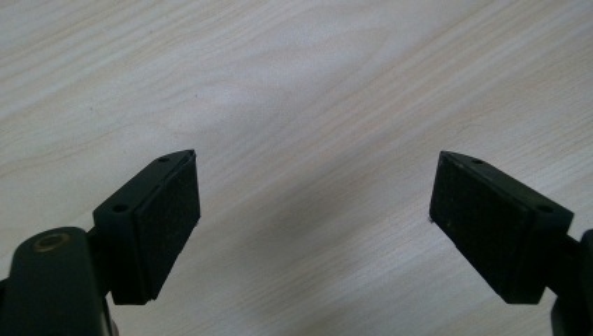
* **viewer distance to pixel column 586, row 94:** 5.6 in
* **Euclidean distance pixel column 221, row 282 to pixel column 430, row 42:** 5.8 in
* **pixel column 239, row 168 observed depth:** 5.5 in
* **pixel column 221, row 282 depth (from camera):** 5.3 in
